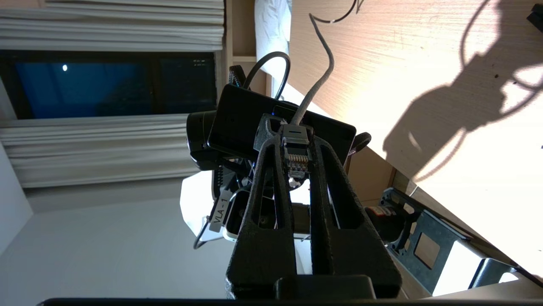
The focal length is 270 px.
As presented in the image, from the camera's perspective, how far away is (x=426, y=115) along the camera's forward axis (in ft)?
1.577

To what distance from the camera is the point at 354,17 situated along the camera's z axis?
2.184 ft

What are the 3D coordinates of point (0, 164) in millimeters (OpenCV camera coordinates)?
(-2228, 87, 2210)

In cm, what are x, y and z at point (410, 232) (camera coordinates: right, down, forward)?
(28.8, 16.4, 57.2)

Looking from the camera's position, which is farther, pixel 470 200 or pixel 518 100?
pixel 470 200

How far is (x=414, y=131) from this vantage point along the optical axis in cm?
51.1

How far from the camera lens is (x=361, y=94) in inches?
26.22

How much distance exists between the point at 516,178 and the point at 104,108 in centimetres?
286.8

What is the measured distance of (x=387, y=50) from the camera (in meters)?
0.562

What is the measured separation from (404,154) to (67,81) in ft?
9.072

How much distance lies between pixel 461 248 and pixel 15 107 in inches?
124.72

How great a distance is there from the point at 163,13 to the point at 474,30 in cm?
233.0

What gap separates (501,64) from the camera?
35.3 centimetres

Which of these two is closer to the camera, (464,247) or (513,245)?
(513,245)

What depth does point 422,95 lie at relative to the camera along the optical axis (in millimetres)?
483

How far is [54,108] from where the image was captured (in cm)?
239.1

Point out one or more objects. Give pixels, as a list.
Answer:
- ethernet cable (295, 157)

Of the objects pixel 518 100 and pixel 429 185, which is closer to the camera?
pixel 518 100
